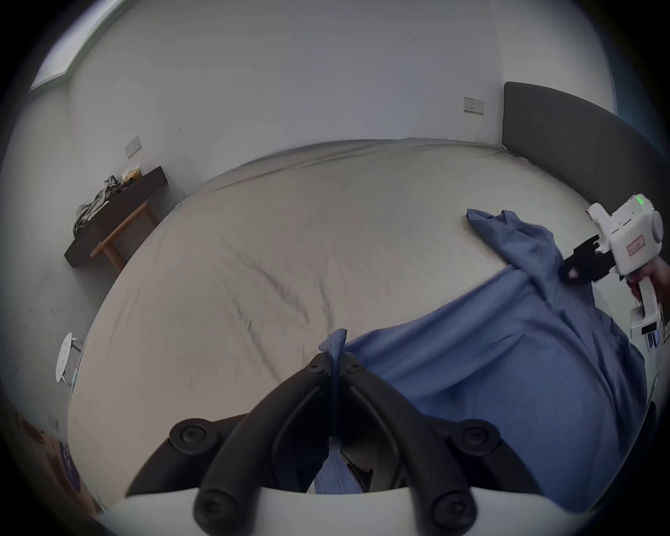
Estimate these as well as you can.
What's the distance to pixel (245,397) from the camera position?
Approximately 16.9 centimeters.

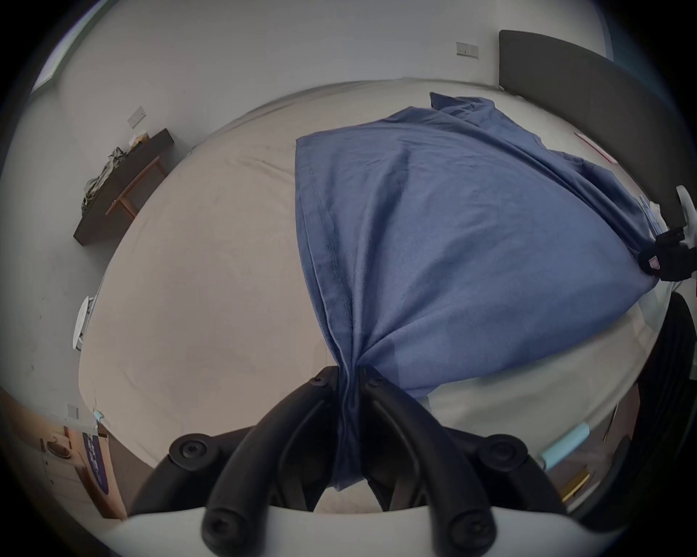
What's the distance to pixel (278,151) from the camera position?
Approximately 34.6 centimeters.

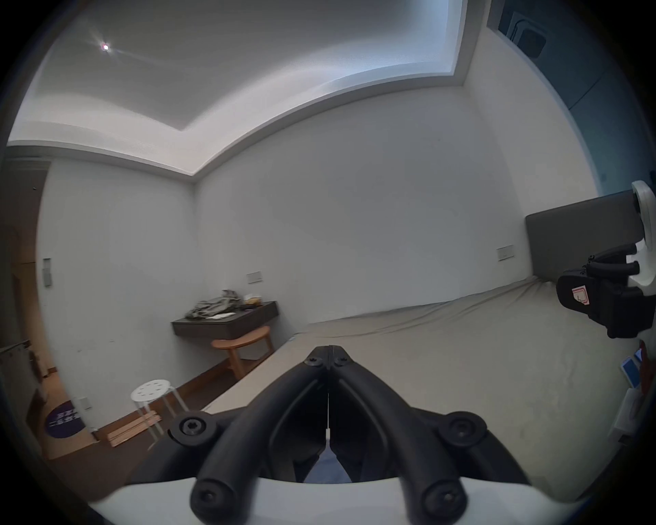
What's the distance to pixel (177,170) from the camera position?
Approximately 163.3 centimeters.

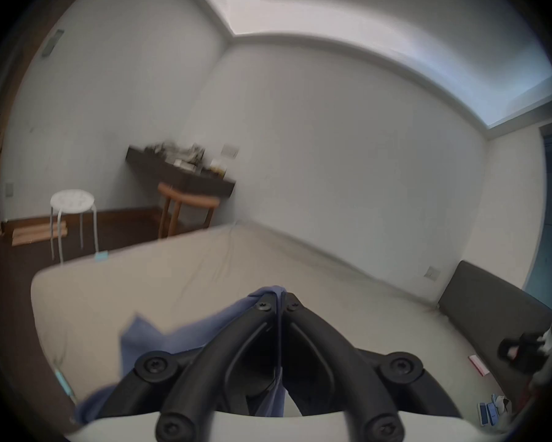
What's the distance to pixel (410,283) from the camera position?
Approximately 119.4 centimeters.

